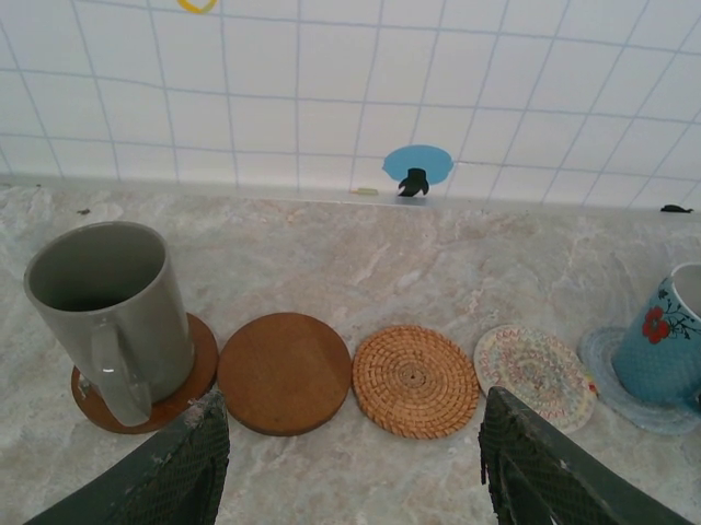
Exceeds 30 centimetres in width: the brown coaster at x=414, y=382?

No

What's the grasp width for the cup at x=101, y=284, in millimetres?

I'd estimate 77 millimetres.

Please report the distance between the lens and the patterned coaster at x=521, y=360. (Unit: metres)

It's roughly 0.382 metres from the lens.

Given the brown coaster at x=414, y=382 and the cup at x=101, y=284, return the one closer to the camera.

The cup is closest.

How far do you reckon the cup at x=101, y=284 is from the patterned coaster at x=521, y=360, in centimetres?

Close to 34.8 centimetres.

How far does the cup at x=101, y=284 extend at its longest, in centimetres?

Roughly 13.2 centimetres.

